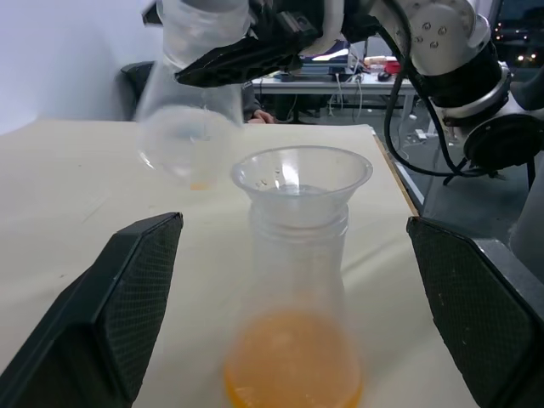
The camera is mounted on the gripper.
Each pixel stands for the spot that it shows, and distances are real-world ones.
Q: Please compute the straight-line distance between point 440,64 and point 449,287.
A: 240mm
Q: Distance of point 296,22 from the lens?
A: 191mm
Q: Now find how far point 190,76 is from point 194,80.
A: 3mm
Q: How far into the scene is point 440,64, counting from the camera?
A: 258mm
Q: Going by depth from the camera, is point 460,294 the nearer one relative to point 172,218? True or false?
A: True
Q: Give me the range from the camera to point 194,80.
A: 205mm
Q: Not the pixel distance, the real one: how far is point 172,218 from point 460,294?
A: 75mm
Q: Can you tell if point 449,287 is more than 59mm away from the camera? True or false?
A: True
